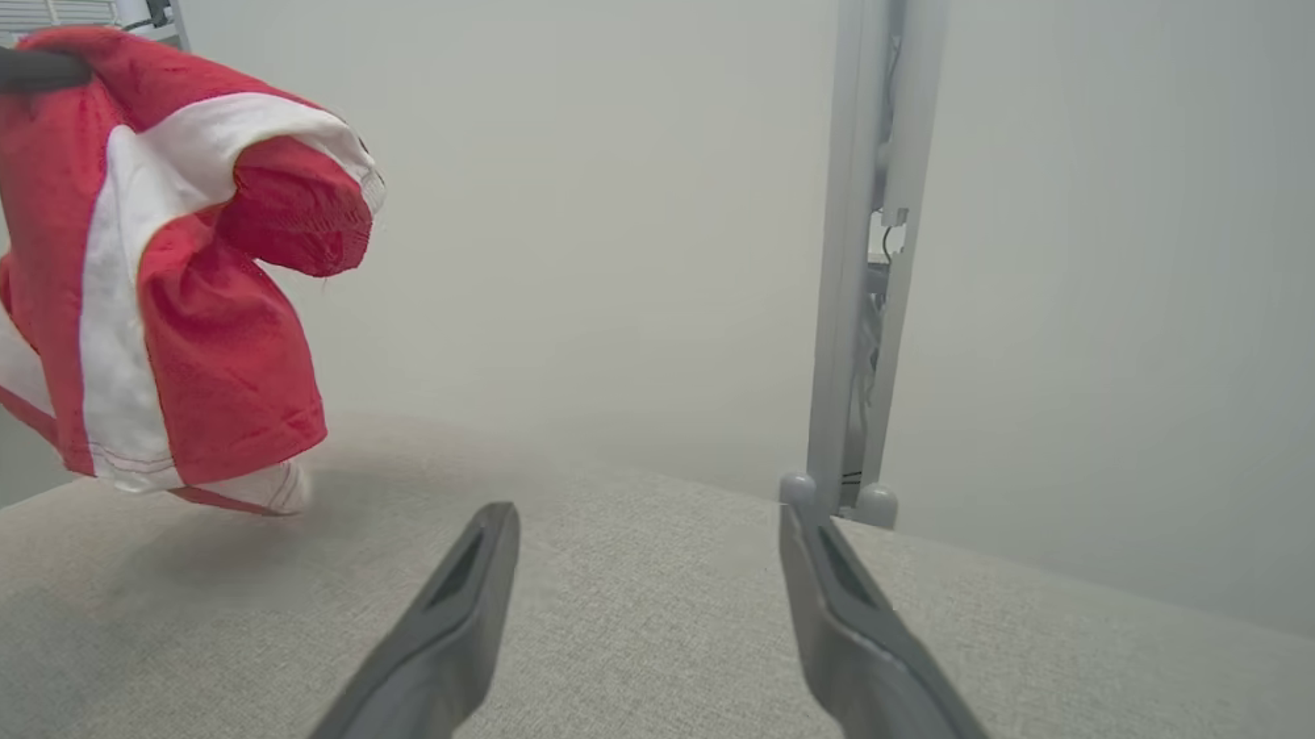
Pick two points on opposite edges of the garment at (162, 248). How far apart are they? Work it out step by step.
Physical size ≈ 17.0 cm
Edges: (107, 480), (208, 62)
Size in the image = √((208 − 107)² + (480 − 62)²) = 430 px
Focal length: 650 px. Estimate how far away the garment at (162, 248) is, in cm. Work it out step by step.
Distance from the camera = focal length × physical size ÷ size in the image = 650 × 17.0 ÷ 430 = 25.7 cm
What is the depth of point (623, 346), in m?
0.71
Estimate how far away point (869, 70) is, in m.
0.49
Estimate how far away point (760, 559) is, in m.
0.32
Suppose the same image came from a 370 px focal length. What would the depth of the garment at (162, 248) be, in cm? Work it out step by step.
Distance from the camera = focal length × physical size ÷ size in the image = 370 × 17.0 ÷ 430 = 14.6 cm
